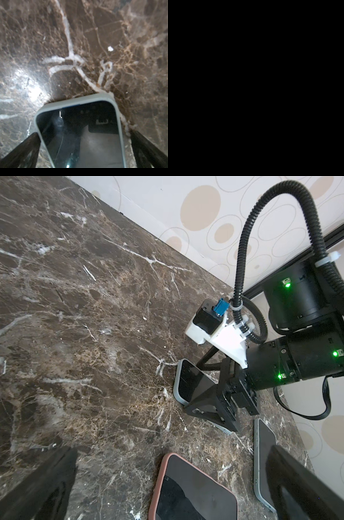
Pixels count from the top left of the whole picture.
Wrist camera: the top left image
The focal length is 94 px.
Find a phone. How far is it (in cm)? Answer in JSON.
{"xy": [78, 131], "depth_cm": 8.8}
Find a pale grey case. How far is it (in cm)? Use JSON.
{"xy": [76, 100], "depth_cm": 8.2}
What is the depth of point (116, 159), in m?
0.105
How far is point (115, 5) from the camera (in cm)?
6.7
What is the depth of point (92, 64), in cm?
7.9
